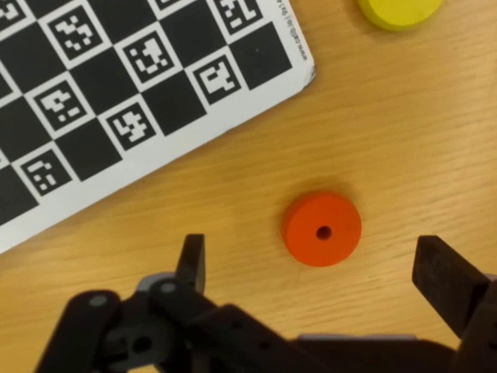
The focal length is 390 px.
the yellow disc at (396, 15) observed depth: 15.6 cm.
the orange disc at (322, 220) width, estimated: 3.7 cm.
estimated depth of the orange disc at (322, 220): 18.2 cm.
